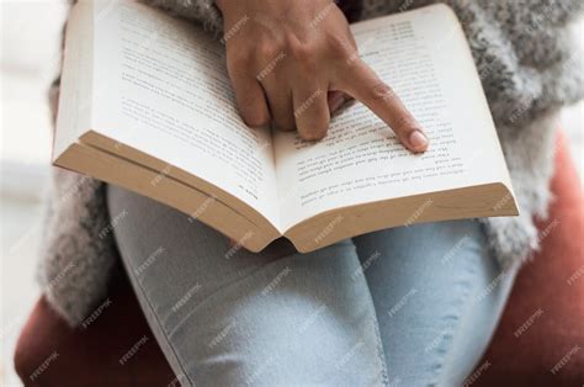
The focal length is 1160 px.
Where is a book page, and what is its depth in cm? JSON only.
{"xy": [376, 148], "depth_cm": 68.4}
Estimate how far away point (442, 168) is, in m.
0.666
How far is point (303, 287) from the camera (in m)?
0.694
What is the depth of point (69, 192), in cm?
77.5
